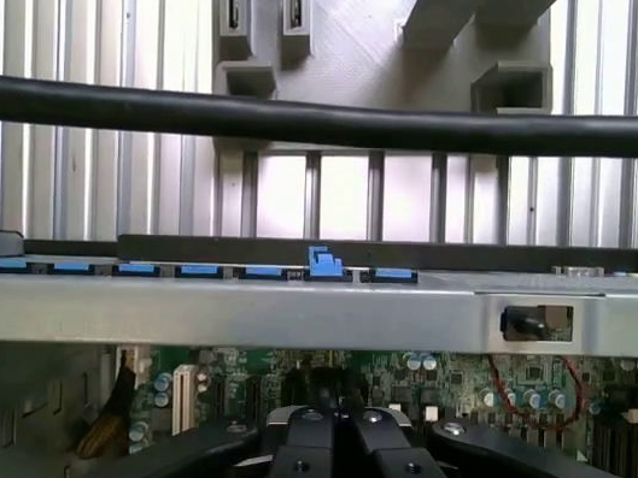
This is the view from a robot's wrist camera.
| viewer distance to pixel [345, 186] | 0.30 meters. |
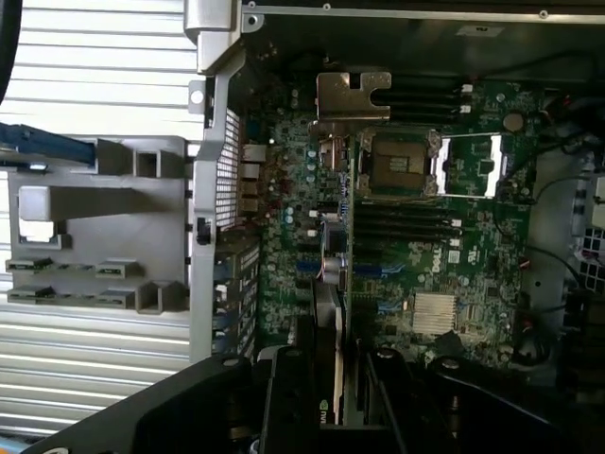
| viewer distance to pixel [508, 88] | 0.38 meters. |
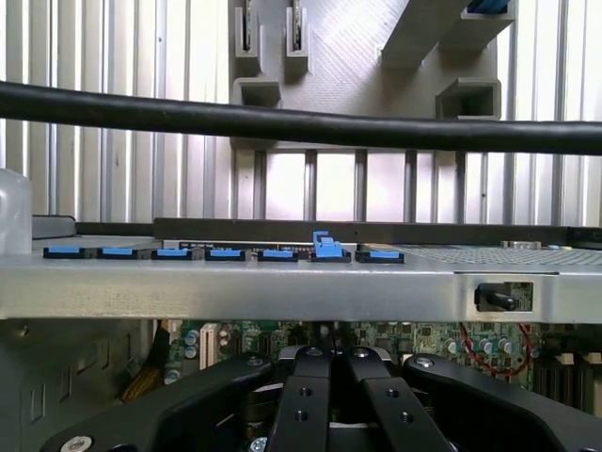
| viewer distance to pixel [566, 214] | 0.30 meters. |
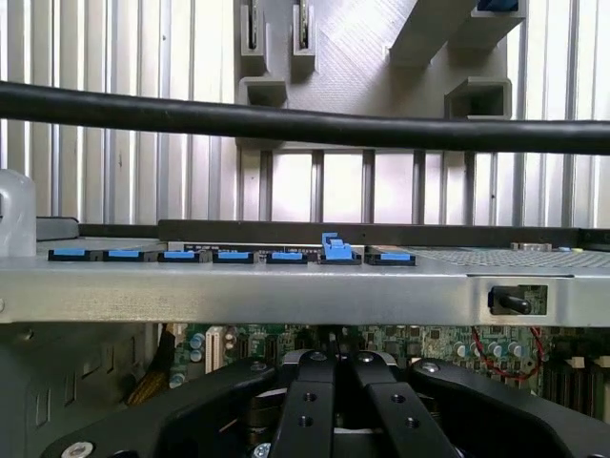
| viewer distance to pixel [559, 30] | 0.29 meters. |
